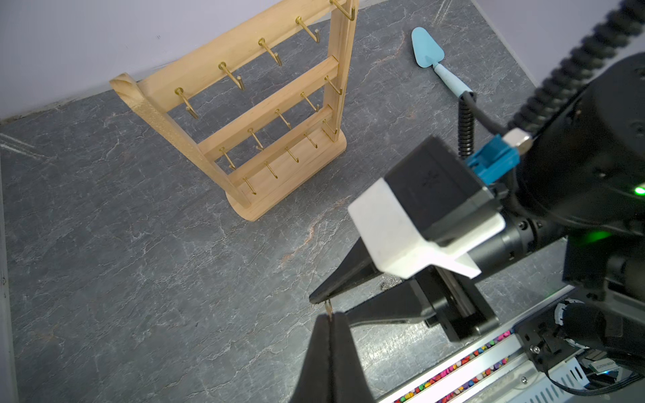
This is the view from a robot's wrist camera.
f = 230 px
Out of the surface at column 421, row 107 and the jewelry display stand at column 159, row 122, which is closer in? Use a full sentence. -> Between the surface at column 421, row 107 and the jewelry display stand at column 159, row 122, the one closer to the camera is the jewelry display stand at column 159, row 122.
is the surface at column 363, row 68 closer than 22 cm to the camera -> nope
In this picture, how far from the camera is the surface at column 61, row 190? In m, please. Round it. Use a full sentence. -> Looking through the camera, the surface at column 61, row 190 is about 0.42 m away.
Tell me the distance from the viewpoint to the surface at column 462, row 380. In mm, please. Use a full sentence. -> From where the picture was taken, the surface at column 462, row 380 is about 369 mm away.
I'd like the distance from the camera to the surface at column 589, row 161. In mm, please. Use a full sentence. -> In camera coordinates, the surface at column 589, row 161 has a depth of 88 mm.
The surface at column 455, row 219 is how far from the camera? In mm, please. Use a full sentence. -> The surface at column 455, row 219 appears at a camera distance of 80 mm.
